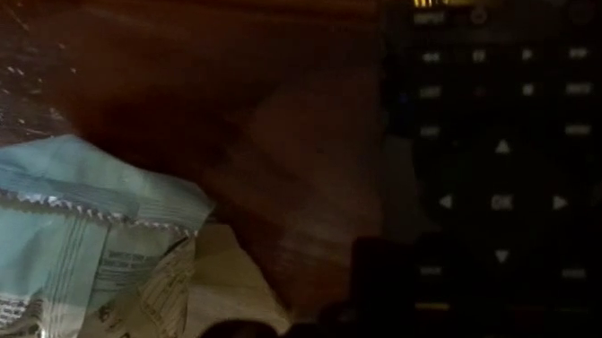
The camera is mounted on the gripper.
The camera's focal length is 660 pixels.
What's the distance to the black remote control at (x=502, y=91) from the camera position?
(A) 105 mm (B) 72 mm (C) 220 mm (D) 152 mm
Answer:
D
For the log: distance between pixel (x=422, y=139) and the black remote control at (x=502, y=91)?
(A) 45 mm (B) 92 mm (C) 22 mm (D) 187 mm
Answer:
C
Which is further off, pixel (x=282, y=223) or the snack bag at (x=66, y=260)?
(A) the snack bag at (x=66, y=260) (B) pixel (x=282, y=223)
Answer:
B
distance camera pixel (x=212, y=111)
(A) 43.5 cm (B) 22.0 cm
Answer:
B
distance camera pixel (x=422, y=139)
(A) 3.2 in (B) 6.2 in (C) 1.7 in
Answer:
B
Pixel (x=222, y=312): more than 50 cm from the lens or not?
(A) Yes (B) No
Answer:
B
